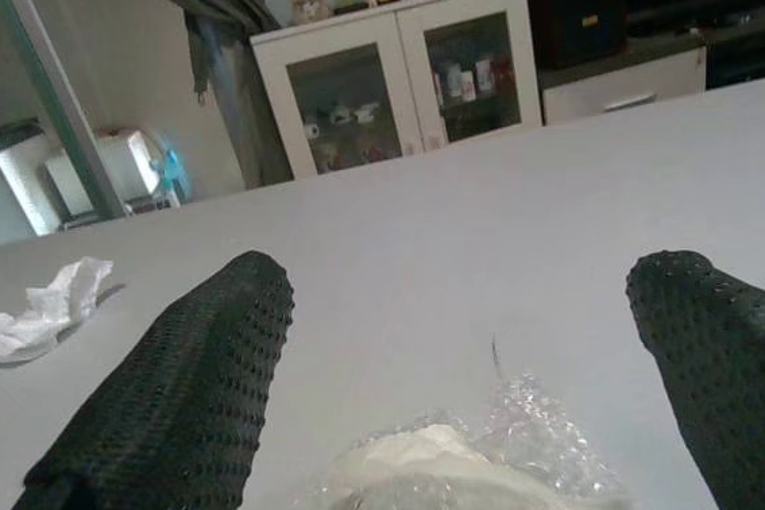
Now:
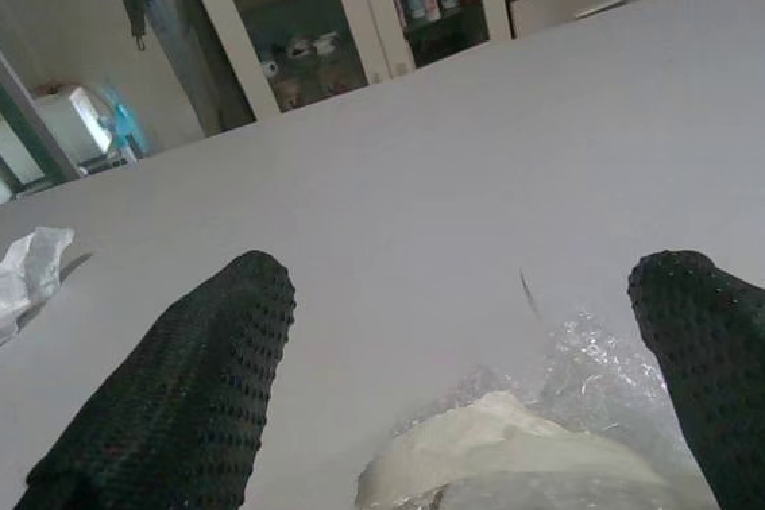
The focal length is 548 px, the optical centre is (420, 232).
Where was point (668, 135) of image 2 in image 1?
[657, 227]
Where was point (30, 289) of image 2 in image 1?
[71, 309]
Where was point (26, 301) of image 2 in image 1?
[66, 319]
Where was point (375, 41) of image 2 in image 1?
[412, 114]
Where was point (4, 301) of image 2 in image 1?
[49, 317]
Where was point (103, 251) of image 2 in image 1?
[139, 283]
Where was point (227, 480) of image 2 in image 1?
on the gripper
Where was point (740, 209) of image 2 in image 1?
hidden
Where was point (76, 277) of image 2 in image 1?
[109, 303]
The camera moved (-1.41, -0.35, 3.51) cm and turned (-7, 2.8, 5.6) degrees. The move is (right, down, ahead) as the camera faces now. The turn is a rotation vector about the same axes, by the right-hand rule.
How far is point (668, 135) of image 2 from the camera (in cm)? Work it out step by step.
Match in image 1: (657, 227)
Lens distortion: small
Without the rotation = (657, 227) rotated by (7, -2.8, -5.6) degrees = (623, 139)
Parallax in x = 623 − 668 = -45 px
Pixels from centre = 623 − 420 = 203 px
Depth = (focal length × move right − pixels from centre × move ahead) / parallax = (548 × (-1.41) − 203 × 3.51) / (-45) = (-772.68 − 712.53) / (-45) = -1485.21 / (-45) = 33.0 cm
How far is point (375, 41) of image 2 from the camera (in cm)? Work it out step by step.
Match in image 1: (412, 114)
Lens distortion: small
Without the rotation = (412, 114) rotated by (7, -2.8, -5.6) degrees = (369, 44)
Parallax in x = 369 − 375 = -6 px, too small to triangulate
Depth by eye ≈ 113.9 cm
